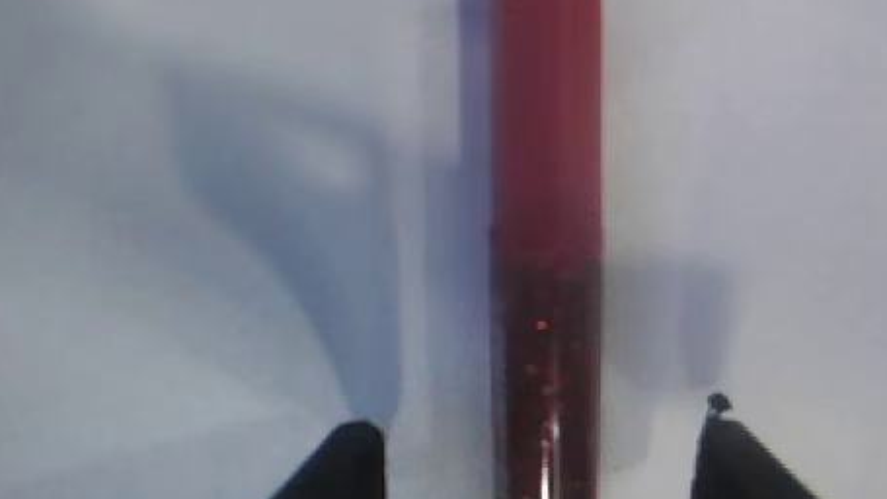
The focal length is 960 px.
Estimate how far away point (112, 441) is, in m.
0.124
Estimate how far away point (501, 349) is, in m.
0.121
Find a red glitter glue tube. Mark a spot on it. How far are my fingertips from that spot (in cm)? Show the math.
Where the fingertips would meet: pixel (542, 492), depth: about 12.0 cm
Red glitter glue tube: pixel (546, 12), depth: about 10.2 cm
Forward = object depth - fingertip depth = 10.2 - 12.0 = -1.8 cm
Right of the fingertips: about 0.0 cm
Down from the fingertips: about -5.6 cm
Total distance = sqrt(forward^2 + right^2 + down^2) = sqrt((-1.8)^2 + 0.0^2 + (-5.6)^2) = 5.9 cm
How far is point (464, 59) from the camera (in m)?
0.112
